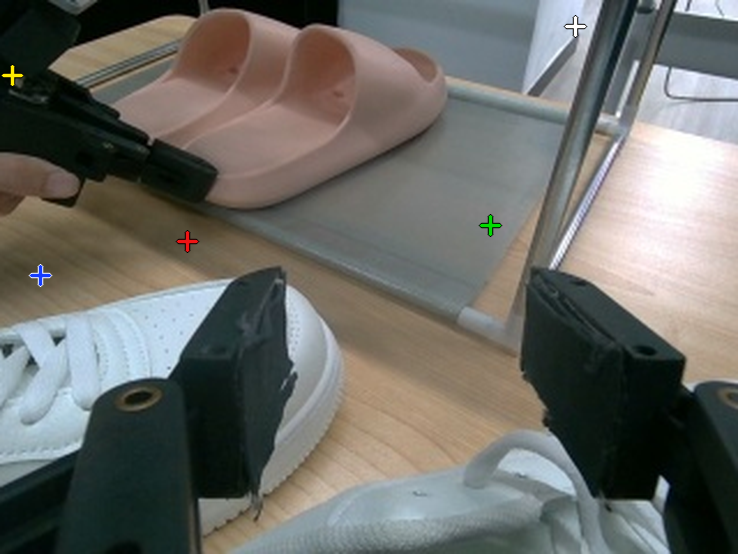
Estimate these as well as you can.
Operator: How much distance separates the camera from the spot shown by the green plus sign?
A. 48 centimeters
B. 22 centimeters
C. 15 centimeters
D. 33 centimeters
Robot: D
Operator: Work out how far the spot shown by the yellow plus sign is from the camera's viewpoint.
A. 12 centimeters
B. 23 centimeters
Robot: B
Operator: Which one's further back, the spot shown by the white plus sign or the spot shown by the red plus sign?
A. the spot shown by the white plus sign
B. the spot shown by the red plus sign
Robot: A
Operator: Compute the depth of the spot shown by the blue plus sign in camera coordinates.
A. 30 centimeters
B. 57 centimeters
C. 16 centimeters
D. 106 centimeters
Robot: A
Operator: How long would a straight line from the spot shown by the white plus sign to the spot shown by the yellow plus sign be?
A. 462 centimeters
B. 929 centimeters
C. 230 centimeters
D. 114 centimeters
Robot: C
